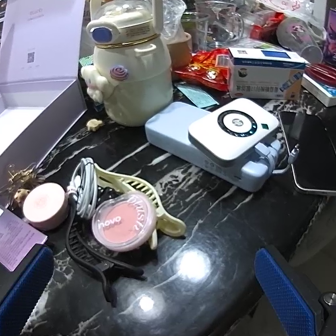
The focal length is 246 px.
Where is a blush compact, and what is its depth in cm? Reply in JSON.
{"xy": [124, 222], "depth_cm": 19.7}
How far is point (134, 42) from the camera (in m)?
0.241
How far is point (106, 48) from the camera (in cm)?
24.8
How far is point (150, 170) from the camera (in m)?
0.275
